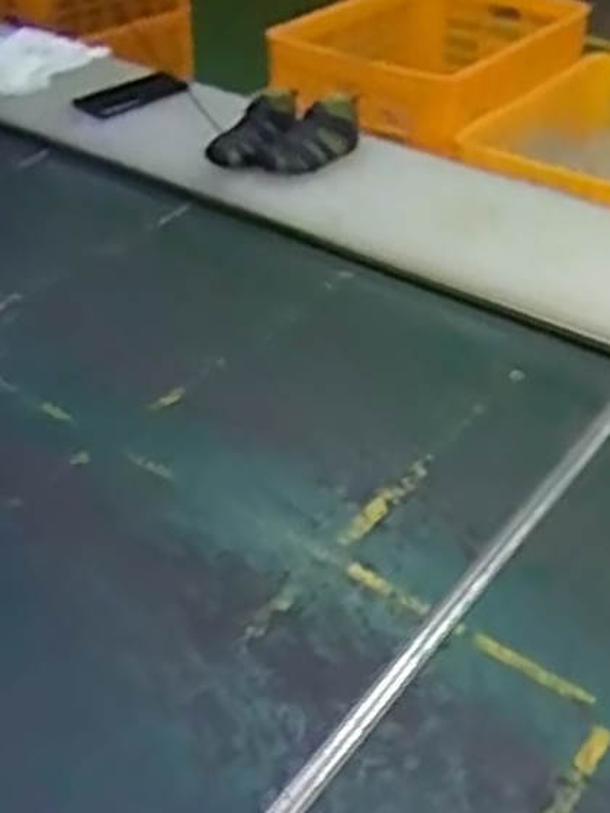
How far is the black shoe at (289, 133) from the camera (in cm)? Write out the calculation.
Edge pixels: (214, 138), (355, 148)
Actual size parallel to the image plane ≈ 18.9 cm
Apparent size = √((355 − 214)² + (148 − 138)²) = 141 px
Focal length ≈ 1020 px
Depth = focal length × actual size ÷ apparent size = 1020 × 18.9 ÷ 141 = 136.7 cm
